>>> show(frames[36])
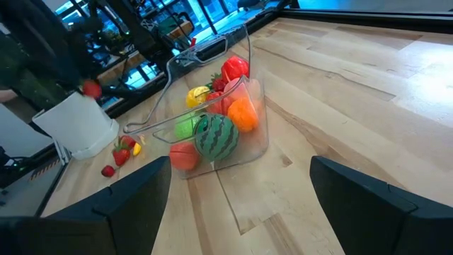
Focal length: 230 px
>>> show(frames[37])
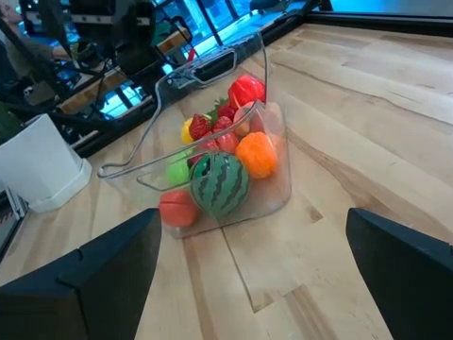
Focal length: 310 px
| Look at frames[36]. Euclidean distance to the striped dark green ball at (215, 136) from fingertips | 18.0 centimeters |
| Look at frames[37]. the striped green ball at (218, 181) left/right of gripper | left |
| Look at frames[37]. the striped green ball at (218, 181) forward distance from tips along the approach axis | 16.9 centimeters |
